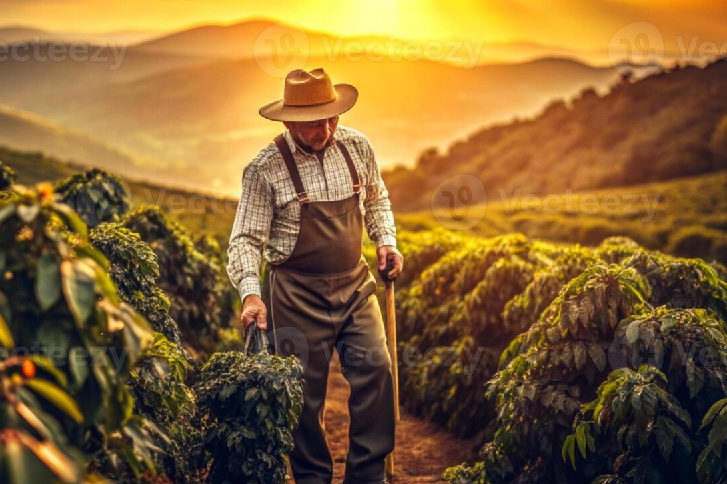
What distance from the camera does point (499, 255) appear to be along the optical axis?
9.23 meters

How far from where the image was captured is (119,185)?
8.71m

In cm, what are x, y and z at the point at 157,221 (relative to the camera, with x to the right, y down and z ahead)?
(-226, -23, 889)

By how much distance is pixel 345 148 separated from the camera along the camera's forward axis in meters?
6.18

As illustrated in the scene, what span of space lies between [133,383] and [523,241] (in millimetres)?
5837

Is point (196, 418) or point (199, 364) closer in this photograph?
point (196, 418)

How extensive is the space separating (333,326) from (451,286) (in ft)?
13.0

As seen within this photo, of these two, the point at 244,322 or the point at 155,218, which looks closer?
the point at 244,322

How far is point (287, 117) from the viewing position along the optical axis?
18.8ft

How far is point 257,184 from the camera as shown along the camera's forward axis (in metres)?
5.87

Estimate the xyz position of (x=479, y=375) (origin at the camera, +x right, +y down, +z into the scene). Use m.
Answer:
(1.19, 1.37, 8.56)

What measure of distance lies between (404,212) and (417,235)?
52.9m

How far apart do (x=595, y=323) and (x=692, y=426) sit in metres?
0.99

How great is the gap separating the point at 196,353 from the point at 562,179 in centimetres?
6106

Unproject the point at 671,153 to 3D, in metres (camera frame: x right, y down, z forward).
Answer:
(22.72, -6.55, 61.55)

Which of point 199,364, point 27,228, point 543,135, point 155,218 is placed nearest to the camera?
point 27,228

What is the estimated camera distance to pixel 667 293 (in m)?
6.92

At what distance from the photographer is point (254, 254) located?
5858mm

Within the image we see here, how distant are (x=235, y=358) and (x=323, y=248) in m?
1.06

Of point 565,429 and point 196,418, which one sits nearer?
point 196,418

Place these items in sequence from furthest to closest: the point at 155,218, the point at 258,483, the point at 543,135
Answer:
the point at 543,135, the point at 155,218, the point at 258,483

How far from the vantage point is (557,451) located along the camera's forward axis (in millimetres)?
6280

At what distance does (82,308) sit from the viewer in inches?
115
